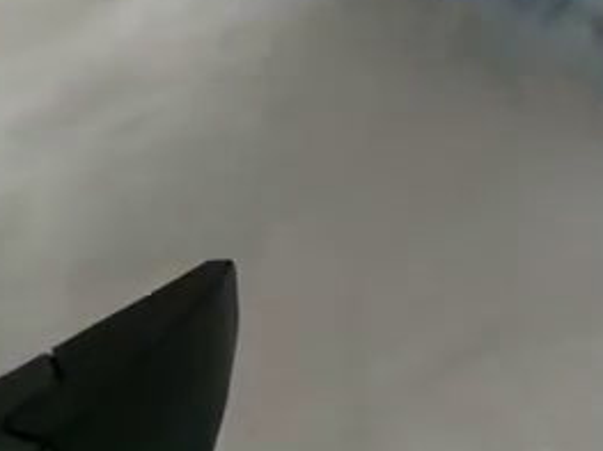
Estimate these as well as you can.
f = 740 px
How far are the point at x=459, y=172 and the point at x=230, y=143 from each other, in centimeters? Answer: 4.7 cm.
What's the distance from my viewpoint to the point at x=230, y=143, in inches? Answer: 5.6 in.
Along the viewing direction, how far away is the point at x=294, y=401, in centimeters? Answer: 15.8 cm.
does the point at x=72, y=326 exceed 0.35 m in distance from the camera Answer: No.
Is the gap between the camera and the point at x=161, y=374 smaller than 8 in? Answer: Yes.
